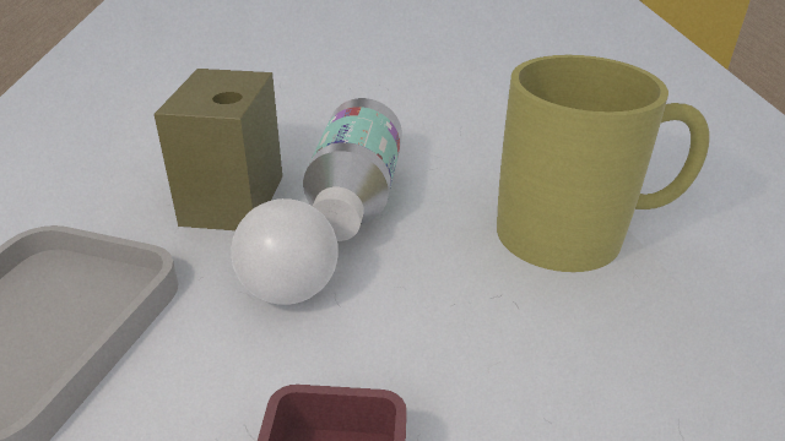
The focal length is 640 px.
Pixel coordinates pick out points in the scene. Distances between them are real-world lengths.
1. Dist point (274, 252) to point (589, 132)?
16.9cm
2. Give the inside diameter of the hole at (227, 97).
1.8cm
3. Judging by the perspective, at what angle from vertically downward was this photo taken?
55°
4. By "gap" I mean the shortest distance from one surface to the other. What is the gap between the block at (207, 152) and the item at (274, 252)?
3.5cm
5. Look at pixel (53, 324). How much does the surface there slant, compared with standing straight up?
90°
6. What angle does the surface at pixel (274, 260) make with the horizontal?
62°
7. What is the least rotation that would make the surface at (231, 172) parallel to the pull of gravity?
0°
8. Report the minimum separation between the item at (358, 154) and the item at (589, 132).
6.8cm
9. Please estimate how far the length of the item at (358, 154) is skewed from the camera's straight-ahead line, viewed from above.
7°
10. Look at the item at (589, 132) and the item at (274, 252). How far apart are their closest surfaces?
10.5cm
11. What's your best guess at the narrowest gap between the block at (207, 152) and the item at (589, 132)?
15.0cm
